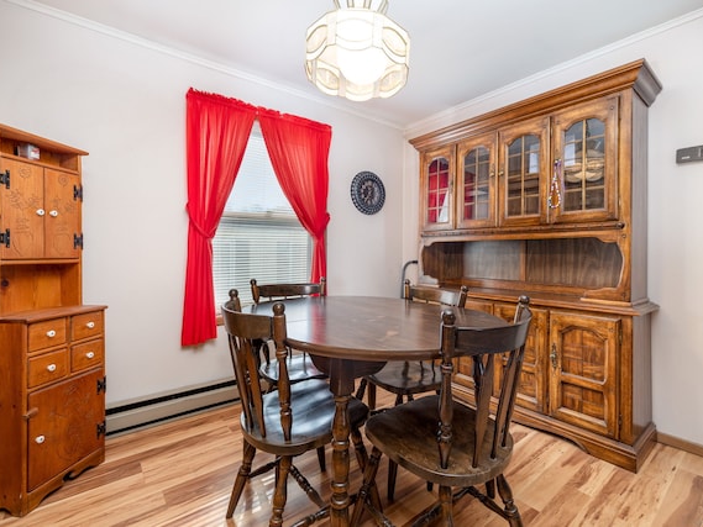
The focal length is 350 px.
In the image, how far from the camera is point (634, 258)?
6.47 ft

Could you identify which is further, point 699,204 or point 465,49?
point 465,49

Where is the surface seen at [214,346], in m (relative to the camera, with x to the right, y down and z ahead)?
(-1.02, 0.62, 2.67)

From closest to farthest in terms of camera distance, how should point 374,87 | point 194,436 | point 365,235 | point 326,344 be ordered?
point 326,344 → point 374,87 → point 194,436 → point 365,235

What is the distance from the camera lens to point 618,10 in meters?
1.95

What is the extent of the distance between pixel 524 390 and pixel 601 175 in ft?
4.86

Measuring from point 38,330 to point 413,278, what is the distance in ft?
9.91

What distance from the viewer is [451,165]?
295 cm

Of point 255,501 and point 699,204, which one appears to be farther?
point 699,204

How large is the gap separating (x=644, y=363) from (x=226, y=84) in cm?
341

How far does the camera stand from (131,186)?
234 centimetres

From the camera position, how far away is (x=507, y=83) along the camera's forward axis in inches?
112

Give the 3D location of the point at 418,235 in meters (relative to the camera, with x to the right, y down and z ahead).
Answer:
(0.68, -0.29, 3.50)

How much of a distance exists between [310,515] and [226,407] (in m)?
1.46

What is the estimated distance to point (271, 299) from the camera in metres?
2.47

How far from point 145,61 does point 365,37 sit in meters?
1.79

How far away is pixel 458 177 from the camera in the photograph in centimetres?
289

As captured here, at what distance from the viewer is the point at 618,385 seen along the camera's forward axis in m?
1.90

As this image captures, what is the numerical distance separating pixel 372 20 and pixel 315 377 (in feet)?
5.39

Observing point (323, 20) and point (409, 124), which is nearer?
point (323, 20)

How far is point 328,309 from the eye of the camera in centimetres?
190

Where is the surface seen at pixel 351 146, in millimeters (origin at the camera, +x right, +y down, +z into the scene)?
(7, -1142, 3397)

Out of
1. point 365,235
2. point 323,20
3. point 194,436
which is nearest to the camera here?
point 323,20
